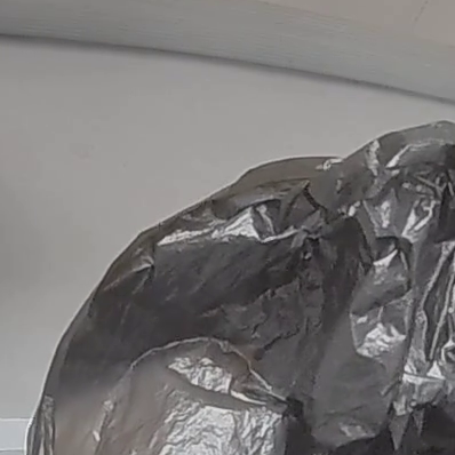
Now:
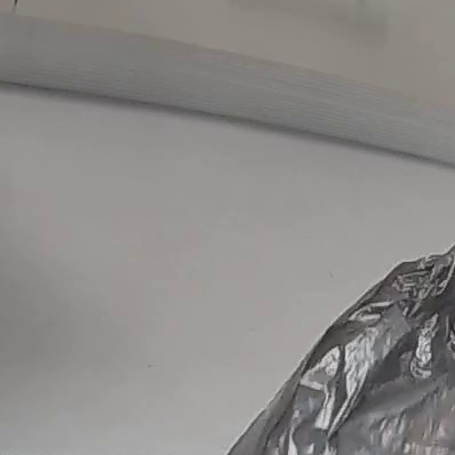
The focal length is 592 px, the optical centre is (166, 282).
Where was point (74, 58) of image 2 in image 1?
[36, 6]
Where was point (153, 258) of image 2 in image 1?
[120, 187]
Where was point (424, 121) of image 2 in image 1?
[382, 51]
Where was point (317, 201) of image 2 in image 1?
[278, 129]
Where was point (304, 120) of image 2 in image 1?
[264, 54]
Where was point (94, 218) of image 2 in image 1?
[62, 153]
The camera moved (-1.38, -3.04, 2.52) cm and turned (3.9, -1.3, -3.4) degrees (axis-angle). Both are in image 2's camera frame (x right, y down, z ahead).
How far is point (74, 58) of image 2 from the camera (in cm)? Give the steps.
Same point in image 1: (36, 6)
Lens distortion: too large to triangulate
Depth by eye ≈ 57.3 cm
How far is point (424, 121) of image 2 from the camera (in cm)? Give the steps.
Same point in image 1: (382, 51)
Lens distortion: too large to triangulate
Depth by eye ≈ 67.7 cm
